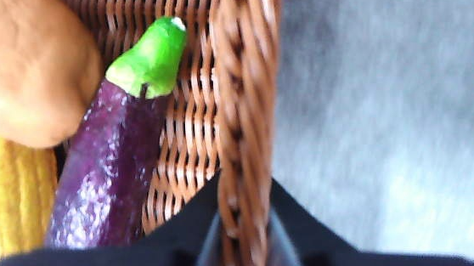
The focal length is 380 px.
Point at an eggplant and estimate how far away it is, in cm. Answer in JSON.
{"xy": [113, 155], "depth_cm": 13.8}
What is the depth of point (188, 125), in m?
0.16
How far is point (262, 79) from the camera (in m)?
0.09
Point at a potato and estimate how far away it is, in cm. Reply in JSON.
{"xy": [35, 74], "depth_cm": 13.3}
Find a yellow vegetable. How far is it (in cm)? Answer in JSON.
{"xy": [13, 176], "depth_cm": 16.3}
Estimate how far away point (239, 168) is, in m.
0.09
